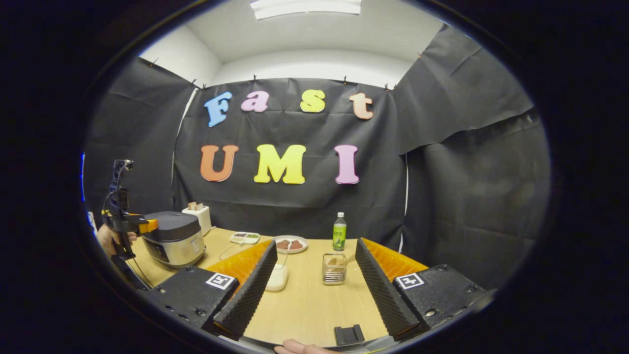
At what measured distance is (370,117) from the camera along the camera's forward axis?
1.073m

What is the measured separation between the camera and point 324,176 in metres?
1.052

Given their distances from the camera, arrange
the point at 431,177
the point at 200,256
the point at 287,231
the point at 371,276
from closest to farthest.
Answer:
the point at 371,276, the point at 200,256, the point at 431,177, the point at 287,231

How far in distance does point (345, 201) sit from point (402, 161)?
1.778 feet

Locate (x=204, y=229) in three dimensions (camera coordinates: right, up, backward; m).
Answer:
(-0.615, -0.312, -0.675)

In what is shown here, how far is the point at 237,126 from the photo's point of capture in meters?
1.021

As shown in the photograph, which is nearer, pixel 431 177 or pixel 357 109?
pixel 431 177

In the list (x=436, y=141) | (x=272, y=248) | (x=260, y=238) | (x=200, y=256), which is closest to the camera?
(x=272, y=248)

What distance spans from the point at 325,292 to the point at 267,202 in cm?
78.4

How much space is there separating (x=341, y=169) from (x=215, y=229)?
3.110 feet

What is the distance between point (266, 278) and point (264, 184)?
38.81 inches

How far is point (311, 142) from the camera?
1.082 m

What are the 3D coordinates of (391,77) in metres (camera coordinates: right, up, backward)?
(0.774, 1.179, -1.112)

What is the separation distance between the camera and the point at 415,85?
702 mm

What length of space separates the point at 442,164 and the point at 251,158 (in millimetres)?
1173

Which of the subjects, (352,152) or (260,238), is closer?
(260,238)

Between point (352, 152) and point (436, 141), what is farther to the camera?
point (352, 152)

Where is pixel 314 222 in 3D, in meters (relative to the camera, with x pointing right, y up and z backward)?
(-0.001, -0.328, -1.041)

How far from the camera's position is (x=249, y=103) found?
1020 millimetres

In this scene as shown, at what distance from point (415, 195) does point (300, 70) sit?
149.0 cm

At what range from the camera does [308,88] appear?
106.1 cm

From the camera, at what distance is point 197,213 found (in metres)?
0.631

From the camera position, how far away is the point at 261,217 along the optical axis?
100.6cm
